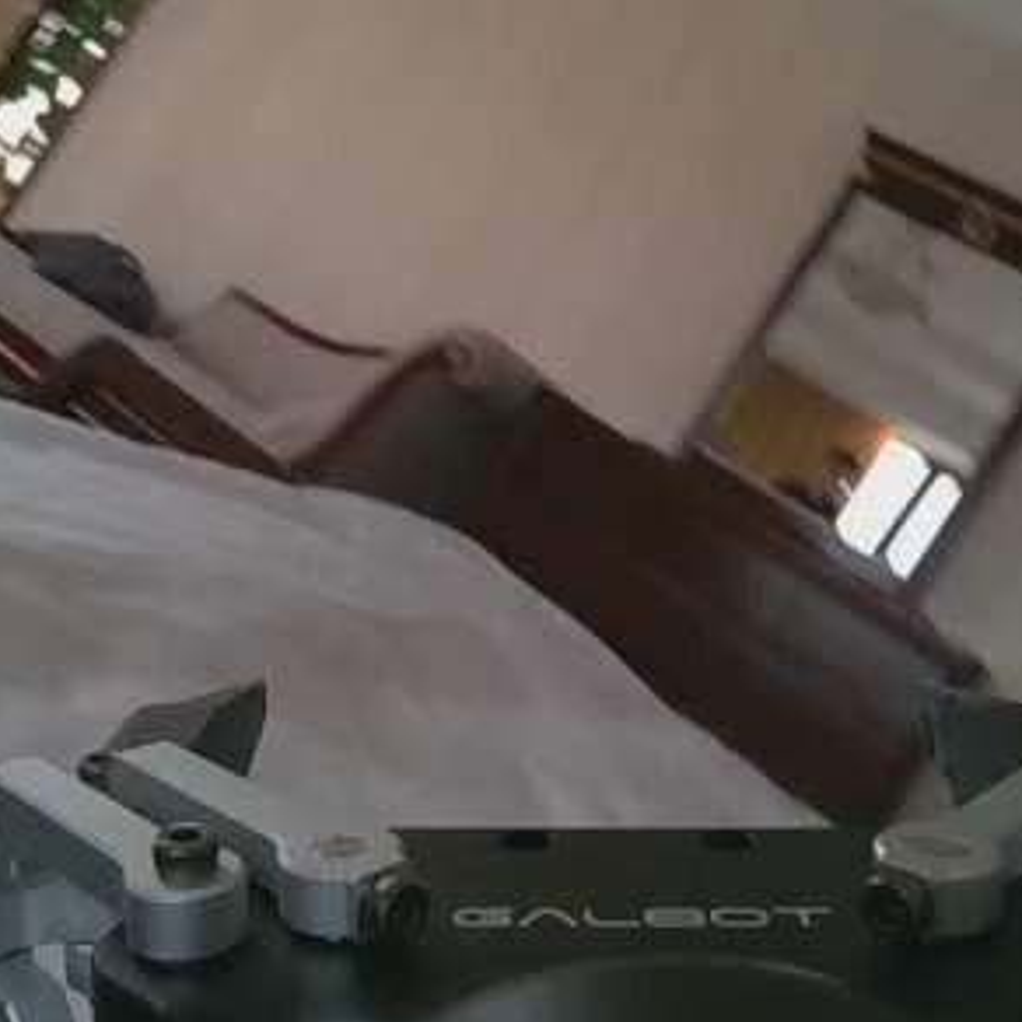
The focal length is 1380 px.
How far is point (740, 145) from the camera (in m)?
3.685
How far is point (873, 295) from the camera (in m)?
3.428
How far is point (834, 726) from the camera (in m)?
2.809
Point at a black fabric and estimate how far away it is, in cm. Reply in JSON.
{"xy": [89, 264], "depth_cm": 369.2}
